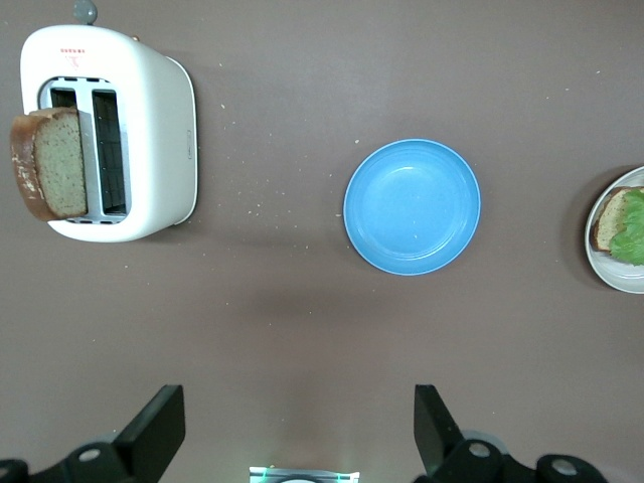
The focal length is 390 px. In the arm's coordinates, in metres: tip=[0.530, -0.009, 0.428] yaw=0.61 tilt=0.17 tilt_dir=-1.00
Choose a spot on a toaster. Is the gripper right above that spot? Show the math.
Toaster: at (131, 93)
Where the gripper would land: (320, 212)
Offset right in the image: about -0.186 m
Offset up in the image: about 0.155 m
Image right, in the arm's axes = (cos(yaw), sin(yaw)) = (cos(0.61), sin(0.61)) = (0.820, 0.573)
Image up, in the arm's axes = (-sin(yaw), cos(yaw)) = (-0.573, 0.820)
Move = offset right * image right + offset up * image up = -0.186 * (0.820, 0.573) + 0.155 * (-0.573, 0.820) = (-0.241, 0.021) m
New position = tip + move = (0.530, -0.009) + (-0.241, 0.021) = (0.289, 0.012) m
Distance to move = sqrt((-0.241)^2 + 0.021^2) = 0.242 m
Lined up (within 0.02 m)? 0.242 >= 0.02, so no
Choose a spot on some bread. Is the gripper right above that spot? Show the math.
Bread: at (45, 136)
Where the gripper would land: (320, 212)
Offset right in the image: about -0.243 m
Offset up in the image: about 0.113 m
Image right, in the arm's axes = (cos(yaw), sin(yaw)) = (cos(0.61), sin(0.61)) = (0.820, 0.573)
Image up, in the arm's axes = (-sin(yaw), cos(yaw)) = (-0.573, 0.820)
Move = offset right * image right + offset up * image up = -0.243 * (0.820, 0.573) + 0.113 * (-0.573, 0.820) = (-0.264, -0.047) m
New position = tip + move = (0.530, -0.009) + (-0.264, -0.047) = (0.266, -0.056) m
Distance to move = sqrt((-0.264)^2 + (-0.047)^2) = 0.268 m
Lined up (within 0.02 m)? 0.268 >= 0.02, so no
